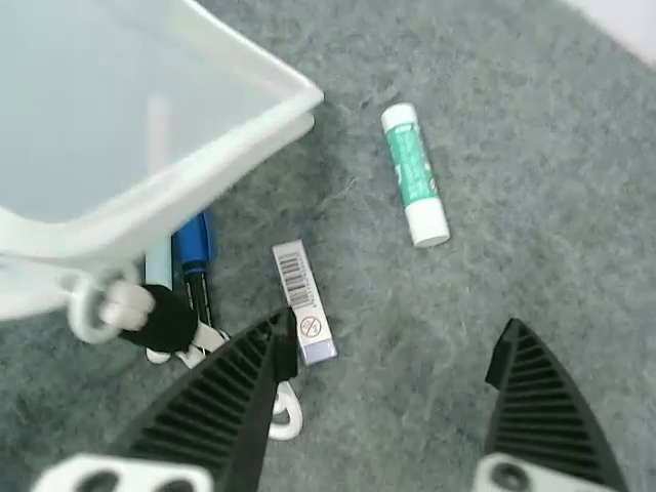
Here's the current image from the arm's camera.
[request] Let me know the depth of the green-and-white glue stick at column 415, row 174. Answer in m. Digits only.
[reply] 0.254
[request] Estimate the real-world distance between the small barcoded stick at column 302, row 301 and the black pen at column 190, row 257. Answer in m. Digits only.
[reply] 0.060
[request] what depth is the point at column 65, row 408 at
Answer in m. Digits only.
[reply] 0.209
[request] What distance is there between the green-and-white glue stick at column 415, row 174 and the point at column 180, row 320? Answer in m. Digits only.
[reply] 0.149
